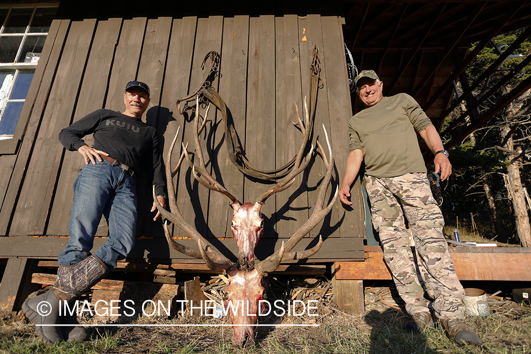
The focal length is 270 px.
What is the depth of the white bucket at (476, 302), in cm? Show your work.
Endpoints: (476, 288), (476, 315)
Real size ≈ 29.4 cm
Size in the image = 315 − 288 = 27 px
Depth = focal length × real size / size in the image = 270 × 29.4 / 27 = 294.0 cm
